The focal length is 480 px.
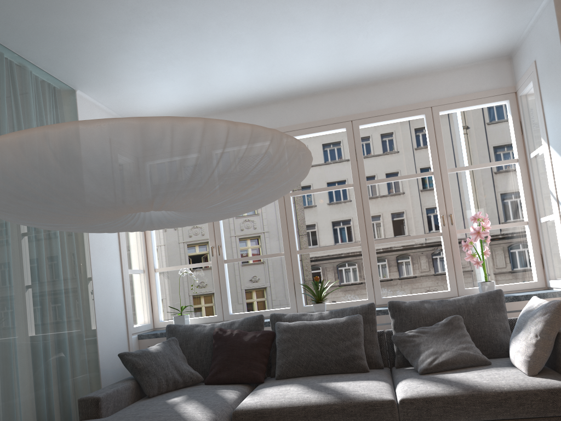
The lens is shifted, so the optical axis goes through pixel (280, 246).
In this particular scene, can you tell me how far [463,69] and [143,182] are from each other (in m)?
3.53

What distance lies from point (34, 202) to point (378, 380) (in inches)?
88.4

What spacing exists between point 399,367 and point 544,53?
2441 millimetres

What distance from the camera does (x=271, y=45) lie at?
3.43m

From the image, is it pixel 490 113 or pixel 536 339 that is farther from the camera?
pixel 490 113

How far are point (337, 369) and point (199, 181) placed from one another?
2096 mm

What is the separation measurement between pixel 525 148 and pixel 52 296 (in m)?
3.81

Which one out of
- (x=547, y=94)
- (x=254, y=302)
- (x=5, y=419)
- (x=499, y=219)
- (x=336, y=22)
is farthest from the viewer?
(x=254, y=302)

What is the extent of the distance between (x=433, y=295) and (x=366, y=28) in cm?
218

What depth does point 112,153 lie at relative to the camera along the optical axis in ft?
4.78

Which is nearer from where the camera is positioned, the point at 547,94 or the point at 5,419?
the point at 5,419

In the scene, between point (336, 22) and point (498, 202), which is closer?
point (336, 22)

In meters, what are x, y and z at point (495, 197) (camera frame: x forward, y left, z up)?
(50.11, -22.24, 5.16)

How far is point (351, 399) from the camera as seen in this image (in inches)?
108

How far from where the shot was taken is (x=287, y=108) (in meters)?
4.44

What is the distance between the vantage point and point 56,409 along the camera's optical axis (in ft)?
10.1

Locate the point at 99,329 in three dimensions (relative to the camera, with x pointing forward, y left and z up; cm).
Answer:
(368, 138, -63)

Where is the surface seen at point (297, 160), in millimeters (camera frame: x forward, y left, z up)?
(1889, -65, 338)

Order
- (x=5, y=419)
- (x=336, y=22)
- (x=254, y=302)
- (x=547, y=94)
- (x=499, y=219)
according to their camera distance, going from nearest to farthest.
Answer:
1. (x=5, y=419)
2. (x=336, y=22)
3. (x=547, y=94)
4. (x=499, y=219)
5. (x=254, y=302)

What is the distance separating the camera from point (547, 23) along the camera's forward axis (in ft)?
10.8

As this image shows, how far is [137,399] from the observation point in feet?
11.1

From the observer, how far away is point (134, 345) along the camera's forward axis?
4174 mm

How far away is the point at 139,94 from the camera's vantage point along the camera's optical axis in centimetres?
400
